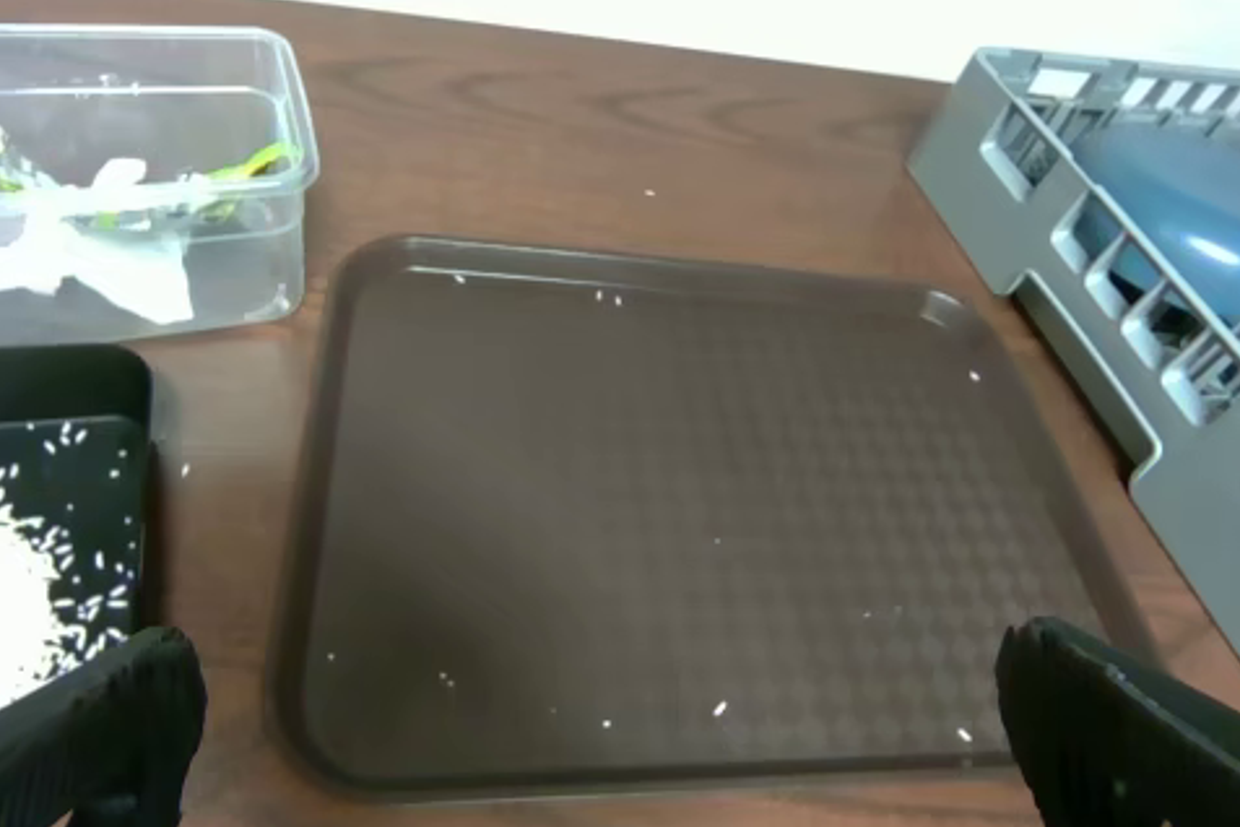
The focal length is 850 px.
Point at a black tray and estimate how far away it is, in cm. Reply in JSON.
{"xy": [687, 526], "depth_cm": 41.4}
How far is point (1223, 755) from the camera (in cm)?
6.4
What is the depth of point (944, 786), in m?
0.356
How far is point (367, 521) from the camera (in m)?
0.381
